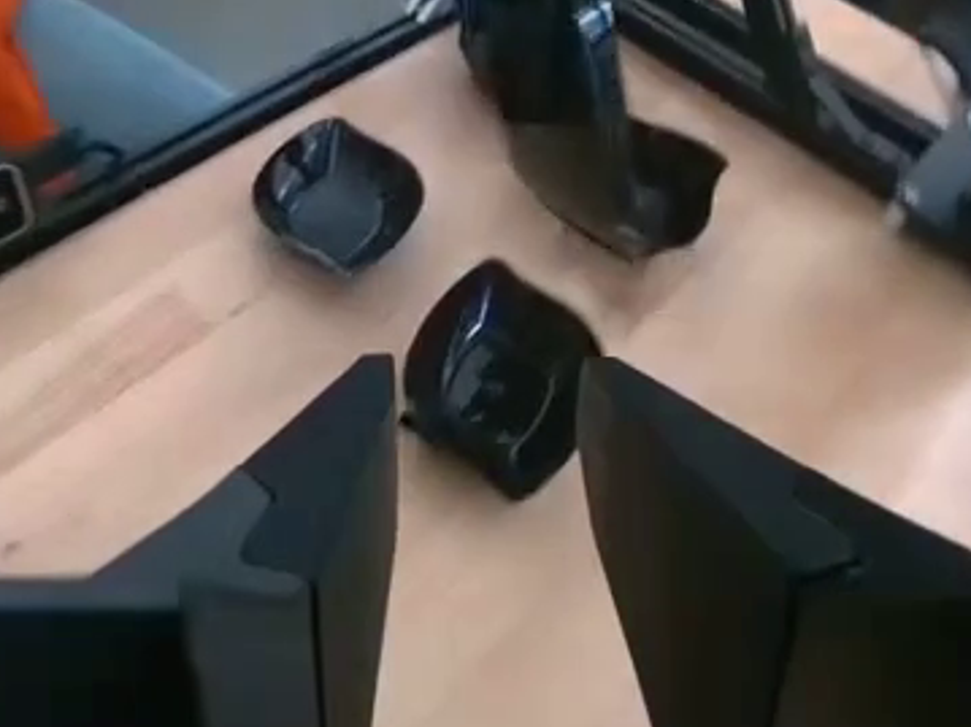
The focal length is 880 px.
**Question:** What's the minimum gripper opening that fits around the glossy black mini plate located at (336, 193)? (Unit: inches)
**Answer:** 3.3 in

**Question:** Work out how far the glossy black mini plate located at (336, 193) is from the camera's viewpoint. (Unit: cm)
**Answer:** About 50.6 cm.

